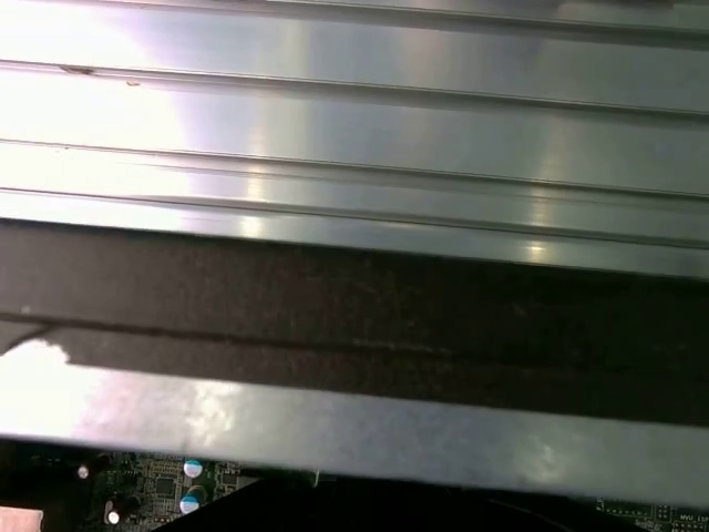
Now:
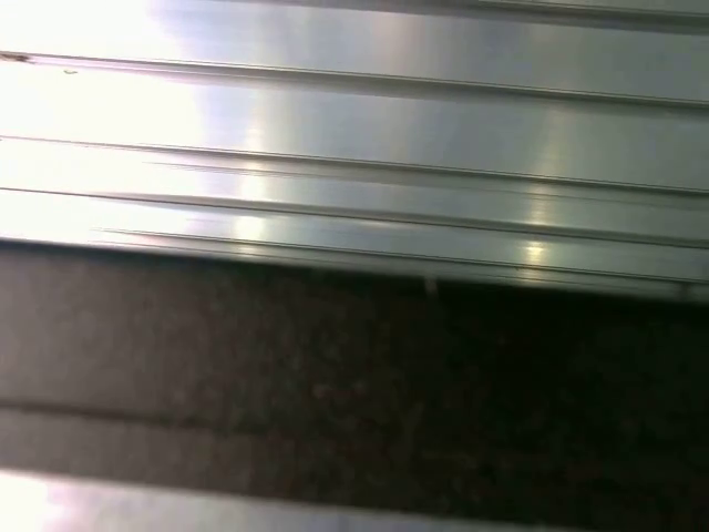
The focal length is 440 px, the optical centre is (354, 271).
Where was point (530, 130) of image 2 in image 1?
[536, 140]
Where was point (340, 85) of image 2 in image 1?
[354, 96]
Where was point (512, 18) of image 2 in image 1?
[520, 32]
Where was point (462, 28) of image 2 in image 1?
[472, 41]
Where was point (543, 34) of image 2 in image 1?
[549, 49]
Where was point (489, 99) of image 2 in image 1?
[497, 110]
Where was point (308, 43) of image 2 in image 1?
[323, 55]
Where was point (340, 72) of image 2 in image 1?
[354, 83]
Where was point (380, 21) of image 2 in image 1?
[393, 34]
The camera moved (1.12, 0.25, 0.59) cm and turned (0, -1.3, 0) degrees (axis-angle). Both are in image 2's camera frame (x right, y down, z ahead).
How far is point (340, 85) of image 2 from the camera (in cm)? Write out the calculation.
Match in image 1: (354, 96)
Lens distortion: small
Without the rotation = (354, 96) rotated by (0, 1.3, 0) degrees = (364, 96)
Disparity in x = 364 - 340 = 24 px
Pixels from centre = 364 - 354 = 10 px
Depth = (focal length * move right - pixels from centre * move ahead) / disparity = (440 * 1.12 - 10 * 0.59) / 24 = (492.8 - 5.9) / 24 = 486.9 / 24 = 20.3 cm
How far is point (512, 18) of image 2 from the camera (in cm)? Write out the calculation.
Match in image 1: (520, 32)
Lens distortion: small
Without the rotation = (520, 32) rotated by (0, 1.3, 0) degrees = (532, 30)
Disparity in x = 532 - 512 = 20 px
Pixels from centre = 532 - 354 = 178 px
Depth = (focal length * move right - pixels from centre * move ahead) / disparity = (440 * 1.12 - 178 * 0.59) / 20 = (492.8 - 105.02) / 20 = 387.78 / 20 = 19.4 cm
